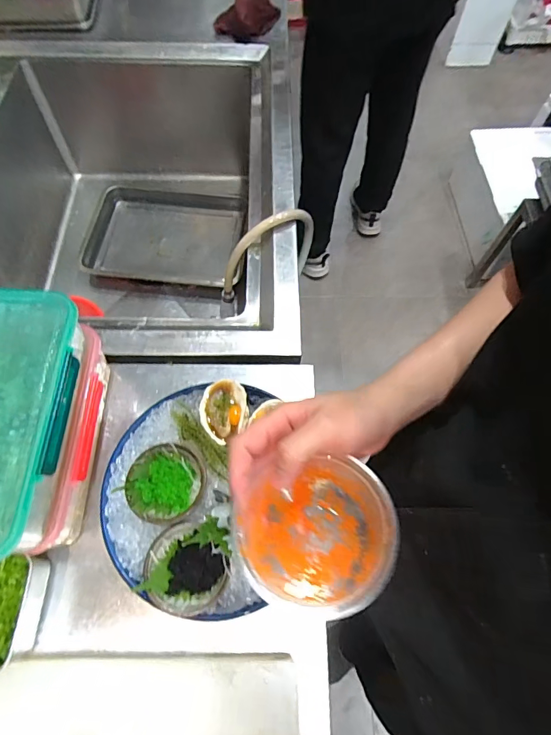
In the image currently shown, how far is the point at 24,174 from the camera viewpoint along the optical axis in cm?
101.6

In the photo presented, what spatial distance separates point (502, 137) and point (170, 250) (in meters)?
1.443

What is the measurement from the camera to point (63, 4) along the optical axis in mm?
854

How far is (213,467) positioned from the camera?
17.15 inches

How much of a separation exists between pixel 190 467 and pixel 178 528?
0.061 m

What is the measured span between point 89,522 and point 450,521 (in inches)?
15.95

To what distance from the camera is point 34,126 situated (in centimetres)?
96.9

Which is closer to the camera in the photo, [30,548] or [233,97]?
[30,548]

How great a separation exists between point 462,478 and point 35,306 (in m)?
0.416

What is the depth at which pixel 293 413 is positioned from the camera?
0.309 metres

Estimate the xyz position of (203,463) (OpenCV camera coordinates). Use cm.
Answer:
(-7.7, 10.2, 44.0)

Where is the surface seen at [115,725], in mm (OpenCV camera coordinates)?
(-148, 332, 385)

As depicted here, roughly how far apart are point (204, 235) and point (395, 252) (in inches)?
35.06

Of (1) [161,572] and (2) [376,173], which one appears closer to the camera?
(1) [161,572]

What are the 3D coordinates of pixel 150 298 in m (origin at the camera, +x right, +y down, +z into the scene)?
(-0.295, -0.161, 0.977)

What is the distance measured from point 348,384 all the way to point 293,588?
1219 mm

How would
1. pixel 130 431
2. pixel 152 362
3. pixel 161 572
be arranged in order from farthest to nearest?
pixel 152 362 → pixel 130 431 → pixel 161 572

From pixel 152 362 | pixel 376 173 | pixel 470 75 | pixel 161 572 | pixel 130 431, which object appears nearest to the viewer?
pixel 161 572

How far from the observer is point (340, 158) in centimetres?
131.4

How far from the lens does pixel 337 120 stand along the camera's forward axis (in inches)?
48.20

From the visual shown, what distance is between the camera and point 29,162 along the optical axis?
100.9 cm

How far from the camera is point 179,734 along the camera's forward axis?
383 mm
